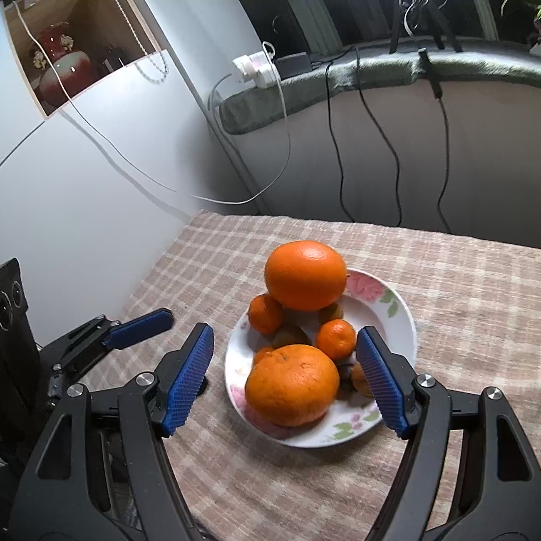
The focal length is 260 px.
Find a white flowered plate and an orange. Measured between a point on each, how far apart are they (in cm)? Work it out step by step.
White flowered plate: at (370, 301), depth ≈ 23.3 cm
Orange: at (305, 273), depth ≈ 21.0 cm
Difference in the image plane ≈ 7.0 cm
Depth difference = 23.3 - 21.0 = 2.3 cm
Total distance = √(difference in the image plane² + depth difference²) = √(7.0² + 2.3²) = 7.4 cm
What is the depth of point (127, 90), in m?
0.36
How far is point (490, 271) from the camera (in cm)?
21.2
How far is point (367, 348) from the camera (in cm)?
9.5
